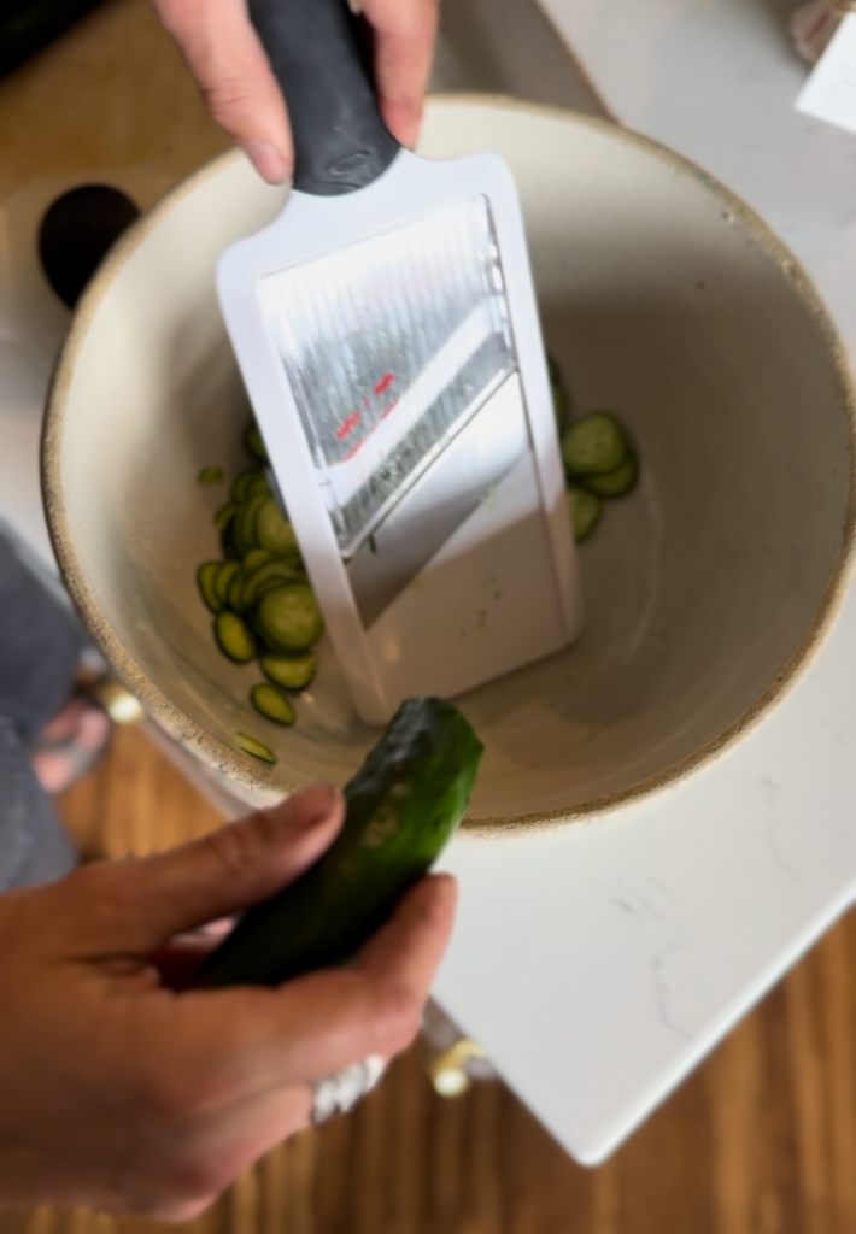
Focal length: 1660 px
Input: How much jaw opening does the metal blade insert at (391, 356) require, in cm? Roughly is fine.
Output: I'd estimate 8 centimetres.
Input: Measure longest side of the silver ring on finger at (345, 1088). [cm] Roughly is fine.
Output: Around 2 centimetres long.
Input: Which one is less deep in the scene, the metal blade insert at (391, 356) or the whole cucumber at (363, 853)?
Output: Going with the whole cucumber.
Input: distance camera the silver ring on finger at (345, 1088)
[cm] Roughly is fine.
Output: Looks like 41 centimetres.
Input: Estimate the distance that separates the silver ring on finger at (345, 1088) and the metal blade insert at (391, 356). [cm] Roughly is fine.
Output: Estimated: 26 centimetres.
